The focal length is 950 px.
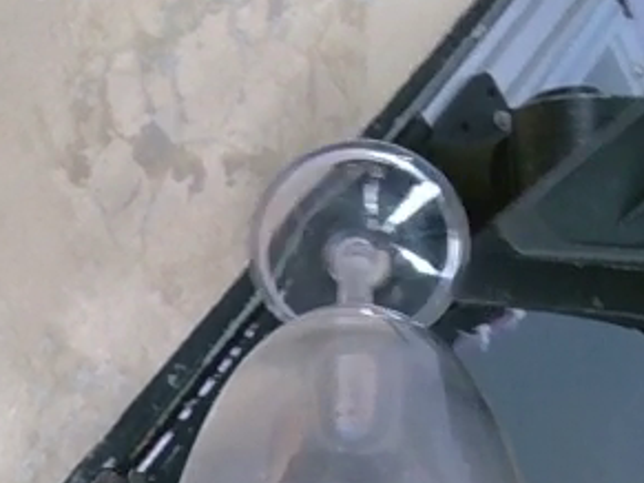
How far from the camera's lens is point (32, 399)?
16.98 inches

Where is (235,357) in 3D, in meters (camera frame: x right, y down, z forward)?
(-0.048, 0.064, 0.516)

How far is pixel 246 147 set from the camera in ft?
1.767

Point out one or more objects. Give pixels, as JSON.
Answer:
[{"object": "clear wine glass", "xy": [361, 410]}]

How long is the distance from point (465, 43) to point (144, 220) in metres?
0.296

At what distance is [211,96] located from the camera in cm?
52.3

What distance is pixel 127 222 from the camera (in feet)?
1.569

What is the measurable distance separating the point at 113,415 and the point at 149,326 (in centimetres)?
4.9

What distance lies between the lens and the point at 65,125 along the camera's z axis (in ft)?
1.506

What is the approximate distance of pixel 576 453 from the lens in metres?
0.718

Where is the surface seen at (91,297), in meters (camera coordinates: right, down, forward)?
(-0.114, 0.028, 0.460)

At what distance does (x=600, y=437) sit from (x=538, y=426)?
0.268 feet

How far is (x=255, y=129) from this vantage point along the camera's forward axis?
1.783 ft

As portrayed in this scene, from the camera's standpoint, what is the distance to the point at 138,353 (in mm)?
475
